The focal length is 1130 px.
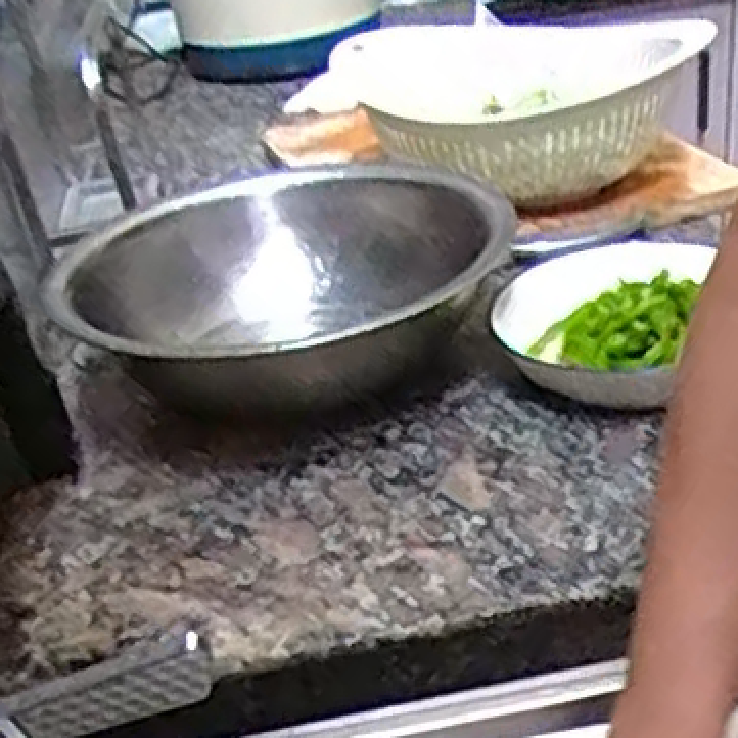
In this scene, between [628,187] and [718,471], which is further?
[628,187]

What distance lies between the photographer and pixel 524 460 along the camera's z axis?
60.0 centimetres

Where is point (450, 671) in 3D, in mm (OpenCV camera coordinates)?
(41, 150, 545)

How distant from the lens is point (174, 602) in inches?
20.90

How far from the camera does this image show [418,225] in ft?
2.465

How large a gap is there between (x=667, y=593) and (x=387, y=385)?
0.295 m

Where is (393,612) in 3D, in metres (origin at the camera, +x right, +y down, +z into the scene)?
(0.011, 0.110, 0.503)

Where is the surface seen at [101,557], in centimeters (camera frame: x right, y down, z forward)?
(-13.5, 9.6, 57.2)

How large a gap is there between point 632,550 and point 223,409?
0.890ft

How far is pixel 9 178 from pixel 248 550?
36.7 cm

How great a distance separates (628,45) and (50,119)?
47.5 centimetres

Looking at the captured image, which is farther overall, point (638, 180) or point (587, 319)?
point (638, 180)

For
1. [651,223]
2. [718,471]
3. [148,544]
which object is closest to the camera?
[718,471]

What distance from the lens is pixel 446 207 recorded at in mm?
753

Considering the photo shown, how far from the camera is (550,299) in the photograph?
70.1 centimetres

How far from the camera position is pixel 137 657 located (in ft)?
1.630

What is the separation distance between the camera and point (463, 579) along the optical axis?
518 millimetres

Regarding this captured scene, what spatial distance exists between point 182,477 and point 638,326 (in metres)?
0.265

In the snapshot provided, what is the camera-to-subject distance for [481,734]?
1.462 feet

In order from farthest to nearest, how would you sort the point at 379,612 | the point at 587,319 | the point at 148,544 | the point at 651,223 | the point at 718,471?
the point at 651,223 > the point at 587,319 > the point at 148,544 > the point at 379,612 > the point at 718,471

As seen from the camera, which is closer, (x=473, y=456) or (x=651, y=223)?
(x=473, y=456)

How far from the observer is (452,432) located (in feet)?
2.086

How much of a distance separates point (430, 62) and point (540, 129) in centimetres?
16.7
